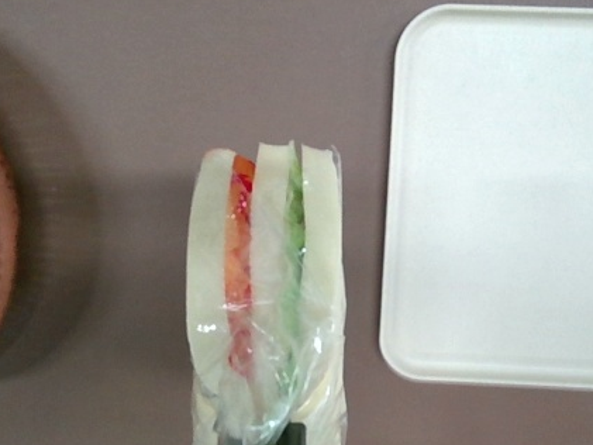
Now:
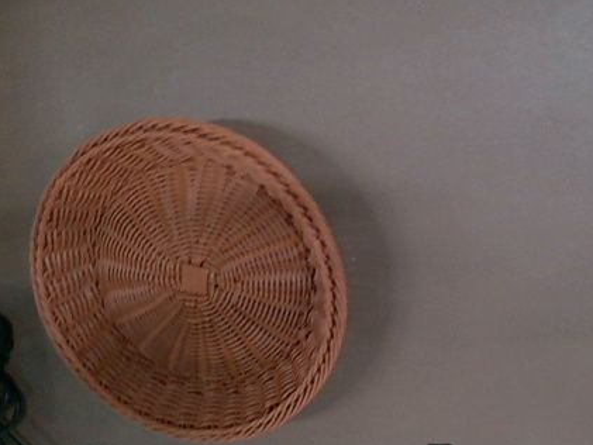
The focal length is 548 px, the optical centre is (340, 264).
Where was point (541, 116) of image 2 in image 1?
[263, 32]
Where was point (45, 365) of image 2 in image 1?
out of view
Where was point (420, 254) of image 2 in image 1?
[130, 188]
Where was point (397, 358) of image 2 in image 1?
[109, 312]
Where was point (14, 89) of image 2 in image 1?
out of view
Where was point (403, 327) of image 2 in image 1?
[114, 275]
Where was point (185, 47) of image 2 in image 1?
out of view
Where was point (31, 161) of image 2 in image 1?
out of view
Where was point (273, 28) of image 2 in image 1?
out of view
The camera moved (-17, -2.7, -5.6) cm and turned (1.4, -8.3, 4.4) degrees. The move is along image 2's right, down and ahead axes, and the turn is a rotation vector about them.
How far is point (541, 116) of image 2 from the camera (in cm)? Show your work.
Same point in image 1: (263, 32)
Lens distortion: small
With the camera's turn undone = (263, 32) rotated by (-1.4, 8.3, -4.4) degrees = (327, 54)
Disparity in x = 327 − 541 = -214 px
Pixels from centre = 327 − 340 = -13 px
Depth = (focal length × move right − pixels from centre × move ahead) / disparity = (548 × (-17) − (-13) × (-5.6)) / (-214) = (-9316 − 72.8) / (-214) = -9388.8 / (-214) = 43.9 cm
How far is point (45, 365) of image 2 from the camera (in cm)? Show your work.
Same point in image 1: out of view, so can't triangulate
Estimated depth ≈ 58.9 cm
